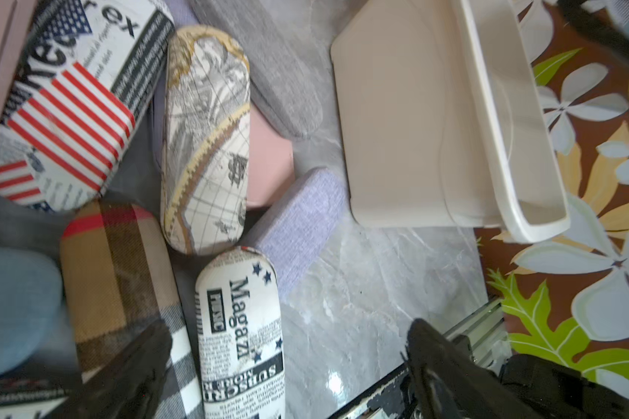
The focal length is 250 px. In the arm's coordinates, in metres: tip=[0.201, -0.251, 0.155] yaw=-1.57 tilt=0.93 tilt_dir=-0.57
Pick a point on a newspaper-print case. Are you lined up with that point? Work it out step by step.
Newspaper-print case: at (240, 332)
Where the gripper would land if lowered vertically: (211, 308)
Error right in the image ~ 0.021 m
Error up in the image ~ -0.016 m
Image right, in the arm's axes = (cos(yaw), sin(yaw)) = (cos(-1.57), sin(-1.57)) = (0.001, -1.000)
Image up, in the arm's axes = (-sin(yaw), cos(yaw)) = (1.000, 0.001)
Move = error right * image right + error up * image up = 0.021 * (0.001, -1.000) + (-0.016) * (1.000, 0.001) = (-0.016, -0.021) m
New position = tip + move = (0.201, -0.251) + (-0.016, -0.021) = (0.185, -0.272) m
Distance to move = sqrt((-0.016)**2 + (-0.021)**2) = 0.026 m
Lined up (within 0.02 m)? 0.026 >= 0.02, so no
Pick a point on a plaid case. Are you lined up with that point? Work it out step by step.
Plaid case: at (118, 274)
Where the gripper would land if lowered vertically: (211, 308)
Error right in the image ~ -0.052 m
Error up in the image ~ 0.020 m
Image right, in the arm's axes = (cos(yaw), sin(yaw)) = (cos(-1.57), sin(-1.57)) = (0.001, -1.000)
Image up, in the arm's axes = (-sin(yaw), cos(yaw)) = (1.000, 0.001)
Move = error right * image right + error up * image up = -0.052 * (0.001, -1.000) + 0.020 * (1.000, 0.001) = (0.020, 0.052) m
New position = tip + move = (0.201, -0.251) + (0.020, 0.052) = (0.221, -0.199) m
Distance to move = sqrt(0.020**2 + 0.052**2) = 0.056 m
Lined up (within 0.02 m)? 0.056 >= 0.02, so no
